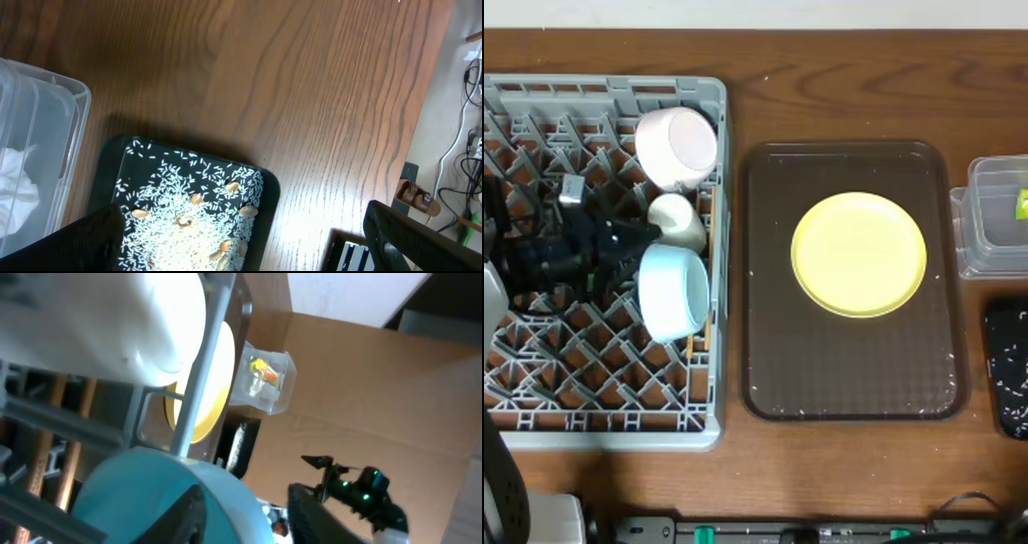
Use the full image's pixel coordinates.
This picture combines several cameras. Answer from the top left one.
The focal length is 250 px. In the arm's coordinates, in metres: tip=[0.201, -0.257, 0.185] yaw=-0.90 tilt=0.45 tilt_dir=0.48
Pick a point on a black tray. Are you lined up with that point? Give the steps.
Black tray: at (113, 161)
Where the gripper would land: (223, 165)
Error right in the picture ≈ -0.127 m
Error up in the picture ≈ 0.005 m
Picture right, in the arm's axes = (cos(yaw), sin(yaw)) = (cos(-0.90), sin(-0.90)) = (0.622, -0.783)
Picture up, in the arm's axes = (-sin(yaw), cos(yaw)) = (0.783, 0.622)
Move = error right × picture right + error up × picture up = -0.127 × (0.622, -0.783) + 0.005 × (0.783, 0.622) = (-0.075, 0.103) m
Target = tip + move = (0.201, -0.257) + (-0.075, 0.103) = (0.126, -0.154) m
Length of the move = √((-0.075)² + 0.103²) = 0.127 m
Lined up (within 0.02 m)? 0.127 ≥ 0.02, so no
